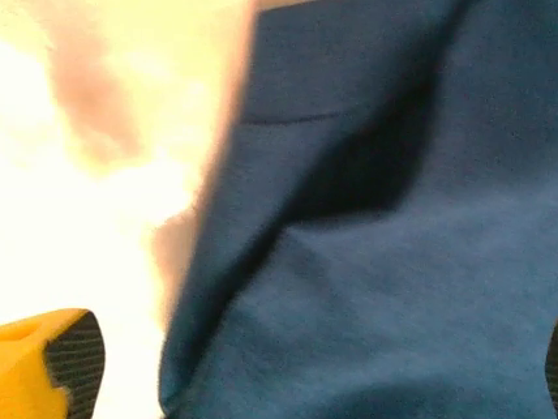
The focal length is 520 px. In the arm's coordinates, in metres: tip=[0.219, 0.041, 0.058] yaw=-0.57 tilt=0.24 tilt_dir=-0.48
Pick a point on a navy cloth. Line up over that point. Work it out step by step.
Navy cloth: pixel (489, 142)
Spot straight below the gripper: (290, 234)
Error right in the picture ≈ 0.048 m
Error up in the picture ≈ 0.021 m
Picture right, in the arm's axes = (cos(yaw), sin(yaw)) = (cos(-0.57), sin(-0.57)) = (0.842, -0.540)
Picture up, in the arm's axes = (-sin(yaw), cos(yaw)) = (0.540, 0.842)
Move = error right × picture right + error up × picture up = 0.048 × (0.842, -0.540) + 0.021 × (0.540, 0.842) = (0.052, -0.008) m
Target = tip + move = (0.219, 0.041) + (0.052, -0.008) = (0.271, 0.033) m
Distance to move = √(0.052² + (-0.008)²) = 0.053 m
Lined up to begin with (within 0.02 m)? 0.053 ≥ 0.02, so no
